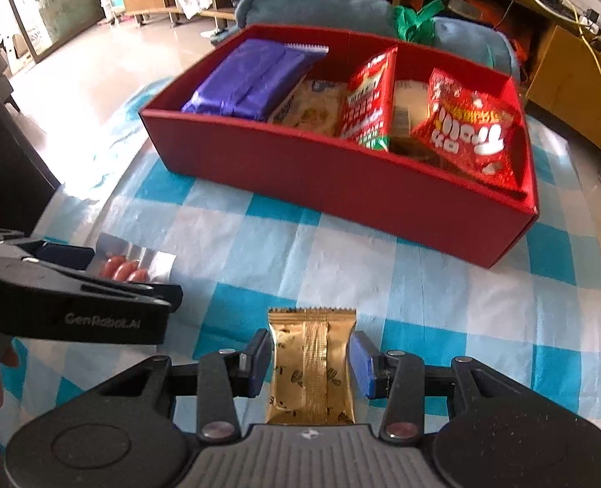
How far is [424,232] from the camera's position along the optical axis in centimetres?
19.6

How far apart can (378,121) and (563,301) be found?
0.648ft

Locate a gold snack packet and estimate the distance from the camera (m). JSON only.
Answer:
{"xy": [311, 366], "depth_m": 0.133}

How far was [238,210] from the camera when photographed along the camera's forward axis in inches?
9.22

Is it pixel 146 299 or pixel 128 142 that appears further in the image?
pixel 128 142

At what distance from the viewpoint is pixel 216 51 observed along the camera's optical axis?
256 millimetres

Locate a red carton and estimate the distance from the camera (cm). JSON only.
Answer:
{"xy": [370, 99], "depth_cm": 20.9}

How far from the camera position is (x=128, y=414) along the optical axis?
0.053 metres

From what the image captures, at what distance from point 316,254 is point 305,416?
112mm

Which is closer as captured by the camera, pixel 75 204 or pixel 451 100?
pixel 451 100

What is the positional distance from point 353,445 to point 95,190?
1.051ft

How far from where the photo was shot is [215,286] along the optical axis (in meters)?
0.204

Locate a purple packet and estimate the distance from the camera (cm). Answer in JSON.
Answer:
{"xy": [252, 79], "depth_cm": 20.4}

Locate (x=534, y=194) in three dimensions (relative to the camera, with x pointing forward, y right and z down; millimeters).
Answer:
(142, 135, -31)

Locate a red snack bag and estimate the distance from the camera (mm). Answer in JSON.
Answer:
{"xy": [470, 129], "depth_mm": 173}

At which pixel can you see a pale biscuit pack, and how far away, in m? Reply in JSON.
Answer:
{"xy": [311, 108], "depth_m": 0.241}

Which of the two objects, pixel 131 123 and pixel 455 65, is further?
pixel 131 123

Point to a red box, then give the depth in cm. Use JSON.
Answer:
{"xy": [307, 171], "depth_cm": 19.5}

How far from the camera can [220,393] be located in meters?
0.070

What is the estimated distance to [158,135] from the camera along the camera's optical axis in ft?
0.726

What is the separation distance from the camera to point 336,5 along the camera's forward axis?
29.5 cm

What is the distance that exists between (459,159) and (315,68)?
217 millimetres

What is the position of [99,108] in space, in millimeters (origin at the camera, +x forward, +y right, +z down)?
(870, -715, -493)
